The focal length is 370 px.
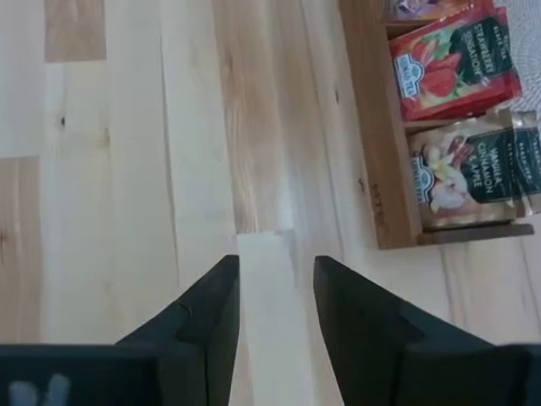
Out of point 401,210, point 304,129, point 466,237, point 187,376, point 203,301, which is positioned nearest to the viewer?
point 187,376

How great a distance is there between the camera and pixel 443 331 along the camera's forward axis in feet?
0.213

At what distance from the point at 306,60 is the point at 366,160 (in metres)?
0.097

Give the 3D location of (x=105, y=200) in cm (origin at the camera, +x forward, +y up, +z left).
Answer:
(25.6, 0.2, 12.0)

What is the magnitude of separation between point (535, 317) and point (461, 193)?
13.6 cm

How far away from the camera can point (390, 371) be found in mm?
66

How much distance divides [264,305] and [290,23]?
23.0cm

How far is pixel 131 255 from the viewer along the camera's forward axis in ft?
0.828

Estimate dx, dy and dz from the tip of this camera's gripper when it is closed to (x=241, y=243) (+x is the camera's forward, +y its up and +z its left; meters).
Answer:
(0.158, -0.010, 0.023)

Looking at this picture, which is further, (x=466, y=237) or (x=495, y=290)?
(x=495, y=290)

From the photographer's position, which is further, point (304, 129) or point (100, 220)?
point (304, 129)

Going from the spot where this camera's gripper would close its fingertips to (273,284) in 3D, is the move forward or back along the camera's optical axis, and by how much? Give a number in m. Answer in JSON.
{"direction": "forward", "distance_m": 0.156}

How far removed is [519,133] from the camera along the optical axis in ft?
0.806

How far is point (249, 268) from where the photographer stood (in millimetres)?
265

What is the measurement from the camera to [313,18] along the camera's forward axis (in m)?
0.314

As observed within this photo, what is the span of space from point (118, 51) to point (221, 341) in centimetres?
27.8

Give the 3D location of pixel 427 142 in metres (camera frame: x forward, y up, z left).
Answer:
(0.258, 0.041, -0.106)

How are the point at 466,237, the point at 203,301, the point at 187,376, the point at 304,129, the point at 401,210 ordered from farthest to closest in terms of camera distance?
1. the point at 304,129
2. the point at 401,210
3. the point at 466,237
4. the point at 203,301
5. the point at 187,376

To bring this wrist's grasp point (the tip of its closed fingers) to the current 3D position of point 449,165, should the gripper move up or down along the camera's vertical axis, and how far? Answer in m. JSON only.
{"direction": "up", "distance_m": 0.044}

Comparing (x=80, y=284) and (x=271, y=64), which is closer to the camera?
(x=80, y=284)

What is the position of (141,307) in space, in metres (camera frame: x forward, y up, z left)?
(0.247, -0.072, 0.090)

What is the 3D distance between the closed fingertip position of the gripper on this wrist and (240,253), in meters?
0.159

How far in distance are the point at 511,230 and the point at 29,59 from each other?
35.5 cm

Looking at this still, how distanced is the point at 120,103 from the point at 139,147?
0.126 ft

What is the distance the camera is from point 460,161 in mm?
243

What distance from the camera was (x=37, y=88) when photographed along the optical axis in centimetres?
26.3

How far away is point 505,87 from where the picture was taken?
9.47 inches
